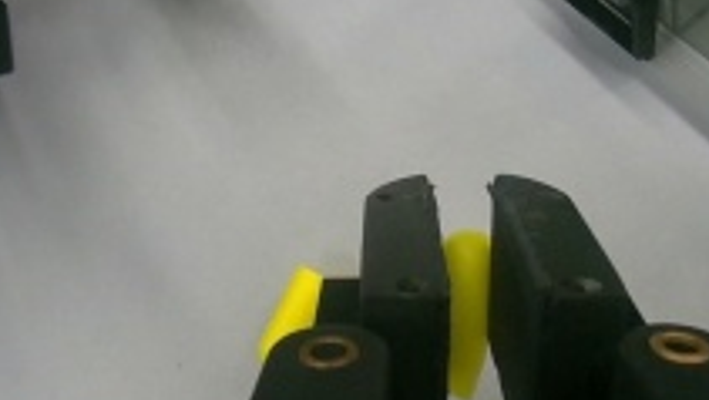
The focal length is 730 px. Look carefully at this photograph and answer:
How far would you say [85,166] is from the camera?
8.93 inches

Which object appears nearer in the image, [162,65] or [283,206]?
[283,206]

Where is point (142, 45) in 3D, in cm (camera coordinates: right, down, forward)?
(-6.6, -4.8, 24.0)

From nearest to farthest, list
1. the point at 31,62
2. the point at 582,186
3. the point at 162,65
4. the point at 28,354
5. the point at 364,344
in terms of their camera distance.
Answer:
1. the point at 364,344
2. the point at 582,186
3. the point at 28,354
4. the point at 162,65
5. the point at 31,62

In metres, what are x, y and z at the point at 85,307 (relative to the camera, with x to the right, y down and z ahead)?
(-0.073, 0.030, 0.203)

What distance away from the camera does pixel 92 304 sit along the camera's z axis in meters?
0.203

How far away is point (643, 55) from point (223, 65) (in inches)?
4.70

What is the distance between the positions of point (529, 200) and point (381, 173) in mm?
85

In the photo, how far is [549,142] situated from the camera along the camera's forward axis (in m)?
0.165

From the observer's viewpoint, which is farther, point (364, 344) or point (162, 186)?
point (162, 186)

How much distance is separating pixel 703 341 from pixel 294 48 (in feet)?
0.526

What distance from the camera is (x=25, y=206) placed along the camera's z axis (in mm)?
231

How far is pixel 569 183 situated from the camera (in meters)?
0.159

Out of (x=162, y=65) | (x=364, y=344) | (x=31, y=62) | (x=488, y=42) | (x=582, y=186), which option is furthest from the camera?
(x=31, y=62)

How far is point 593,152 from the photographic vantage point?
0.159 meters

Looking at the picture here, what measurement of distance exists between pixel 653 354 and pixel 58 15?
0.250 metres

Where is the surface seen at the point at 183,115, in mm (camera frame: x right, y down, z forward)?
(-49, -24, 219)

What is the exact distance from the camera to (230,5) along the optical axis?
9.05 inches

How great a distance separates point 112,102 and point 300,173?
0.255 feet

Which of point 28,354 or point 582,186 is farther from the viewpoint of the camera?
point 28,354

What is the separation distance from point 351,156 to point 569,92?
5.6cm

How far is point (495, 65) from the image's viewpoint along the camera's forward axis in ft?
0.592

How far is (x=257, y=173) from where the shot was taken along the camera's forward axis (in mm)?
197
